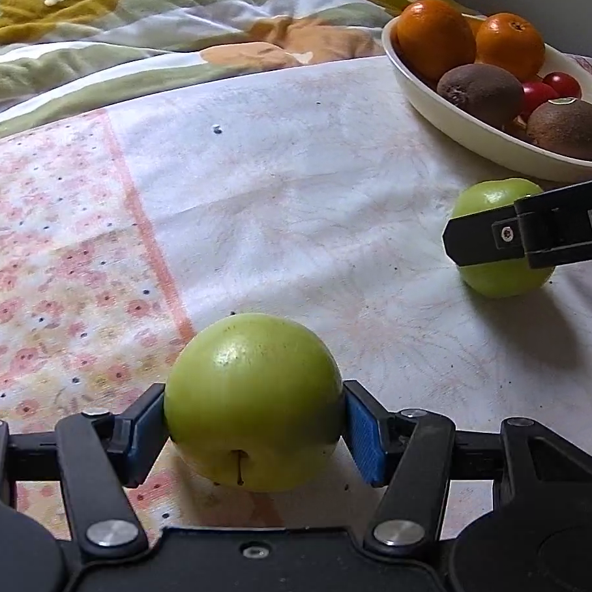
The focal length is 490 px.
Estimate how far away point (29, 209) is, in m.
0.231
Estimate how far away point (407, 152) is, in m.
0.270
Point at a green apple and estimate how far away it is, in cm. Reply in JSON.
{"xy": [254, 401], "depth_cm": 11.9}
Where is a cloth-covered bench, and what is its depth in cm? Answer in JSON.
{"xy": [295, 196], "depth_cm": 24.3}
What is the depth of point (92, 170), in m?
0.250
